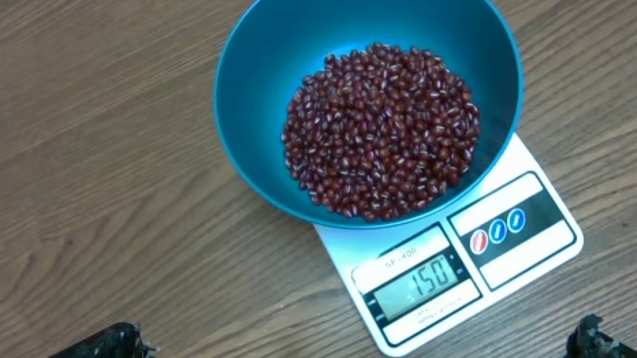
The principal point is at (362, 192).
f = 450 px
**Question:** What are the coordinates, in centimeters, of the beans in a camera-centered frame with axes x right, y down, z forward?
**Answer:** [1.2, -4.0, 27.9]

